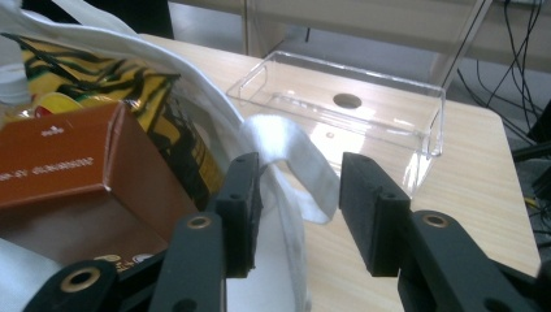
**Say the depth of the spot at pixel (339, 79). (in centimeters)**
Estimated at 54.8 cm.

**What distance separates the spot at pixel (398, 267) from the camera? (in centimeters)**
I'd estimate 7.6 cm.

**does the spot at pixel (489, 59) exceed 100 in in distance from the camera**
No.

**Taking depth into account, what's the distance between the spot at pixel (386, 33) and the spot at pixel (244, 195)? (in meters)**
Best guess: 1.612 m.

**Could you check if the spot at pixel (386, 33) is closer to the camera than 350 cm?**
Yes.

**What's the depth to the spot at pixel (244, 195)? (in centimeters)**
It's about 7.5 cm away.

